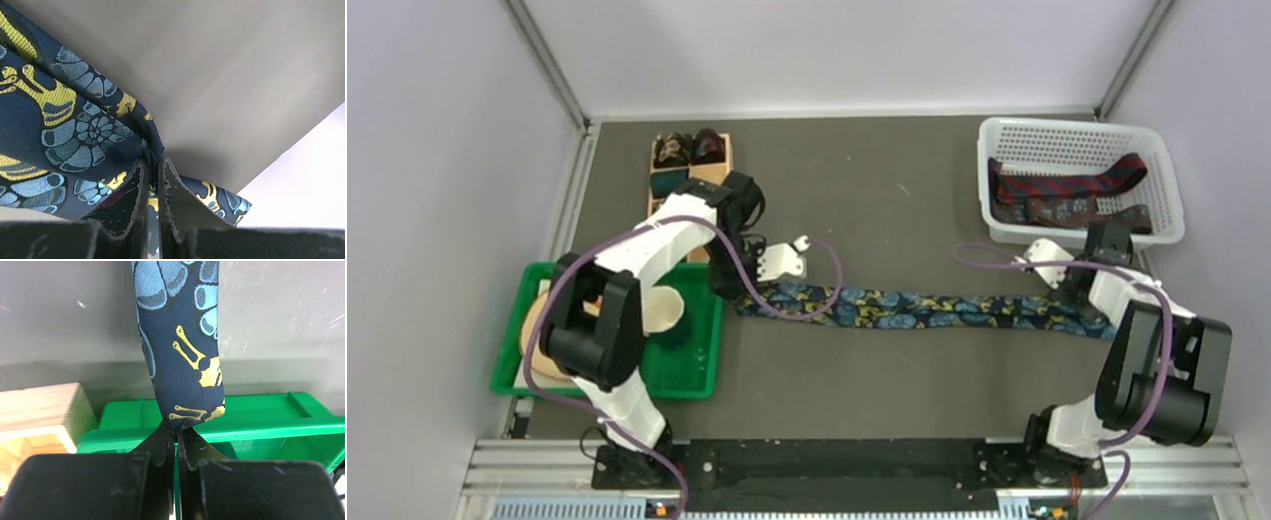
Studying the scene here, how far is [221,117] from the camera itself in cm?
16.9

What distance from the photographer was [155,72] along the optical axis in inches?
4.98

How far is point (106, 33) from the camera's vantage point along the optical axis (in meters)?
0.10

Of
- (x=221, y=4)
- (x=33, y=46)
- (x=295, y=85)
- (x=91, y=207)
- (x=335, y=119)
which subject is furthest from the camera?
(x=335, y=119)

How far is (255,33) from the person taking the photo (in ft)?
0.45

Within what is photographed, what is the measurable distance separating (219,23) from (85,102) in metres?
0.06

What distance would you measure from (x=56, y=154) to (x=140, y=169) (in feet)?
0.11

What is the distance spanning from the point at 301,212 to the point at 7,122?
224 mm

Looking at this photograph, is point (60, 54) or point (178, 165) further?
point (178, 165)

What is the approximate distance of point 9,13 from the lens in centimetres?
8.4

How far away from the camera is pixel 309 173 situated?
0.809 ft

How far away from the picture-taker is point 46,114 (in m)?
0.11

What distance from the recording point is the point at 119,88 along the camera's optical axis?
0.393 feet

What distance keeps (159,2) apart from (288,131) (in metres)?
0.15

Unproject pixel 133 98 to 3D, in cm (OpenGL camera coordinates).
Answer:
(-1.6, 1.3, -12.6)

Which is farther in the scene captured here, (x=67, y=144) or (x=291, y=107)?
(x=291, y=107)

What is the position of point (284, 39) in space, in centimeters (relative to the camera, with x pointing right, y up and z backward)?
(5.4, 4.4, -14.9)

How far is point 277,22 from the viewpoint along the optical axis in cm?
13.9

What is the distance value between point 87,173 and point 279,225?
18.3cm

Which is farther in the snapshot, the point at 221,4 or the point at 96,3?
the point at 221,4

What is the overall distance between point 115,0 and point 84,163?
0.224ft

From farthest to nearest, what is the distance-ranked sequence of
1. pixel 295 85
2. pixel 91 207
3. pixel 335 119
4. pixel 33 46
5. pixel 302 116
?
pixel 335 119 > pixel 302 116 > pixel 295 85 > pixel 91 207 > pixel 33 46

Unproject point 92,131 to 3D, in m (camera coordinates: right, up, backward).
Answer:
(-0.033, -0.001, -0.123)
